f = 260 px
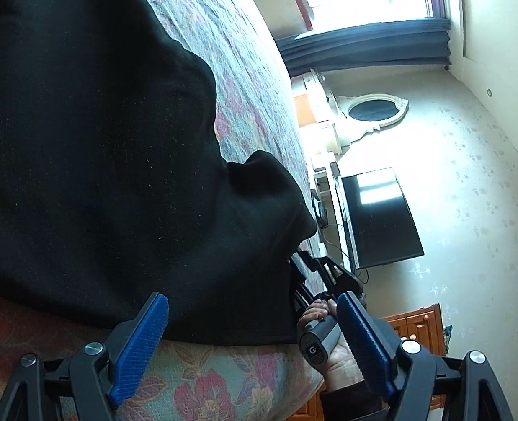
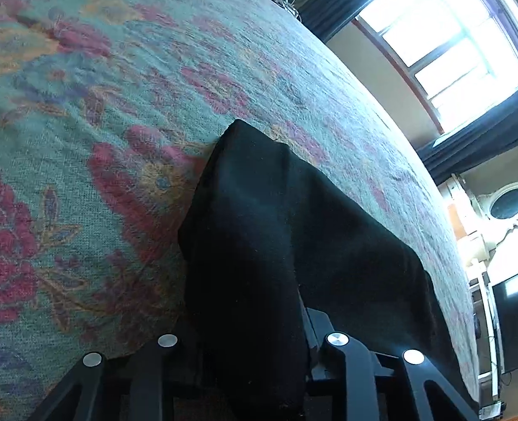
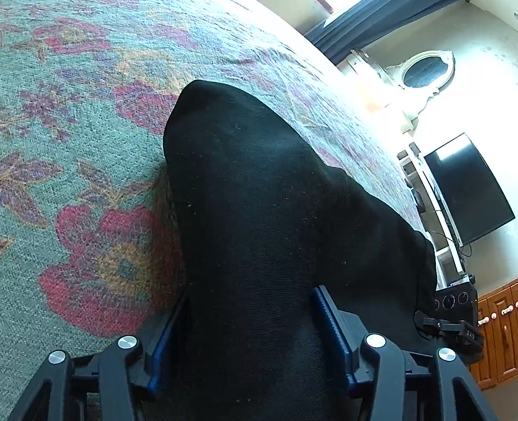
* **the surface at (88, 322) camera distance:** 0.08 m
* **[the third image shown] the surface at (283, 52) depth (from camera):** 0.58 m
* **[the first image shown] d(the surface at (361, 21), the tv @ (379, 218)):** 2.59 m
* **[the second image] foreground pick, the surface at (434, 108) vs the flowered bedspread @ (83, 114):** the flowered bedspread @ (83, 114)
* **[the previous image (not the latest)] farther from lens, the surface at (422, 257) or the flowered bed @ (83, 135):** the surface at (422, 257)
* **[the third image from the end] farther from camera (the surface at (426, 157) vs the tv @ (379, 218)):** the surface at (426, 157)
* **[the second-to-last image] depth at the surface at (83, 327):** 0.07 m
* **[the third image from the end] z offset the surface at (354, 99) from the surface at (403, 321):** 1.70 m
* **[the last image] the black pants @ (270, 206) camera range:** 0.12 m
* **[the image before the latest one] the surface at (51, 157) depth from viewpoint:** 0.09 m
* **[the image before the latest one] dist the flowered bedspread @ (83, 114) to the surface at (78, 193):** 0.05 m
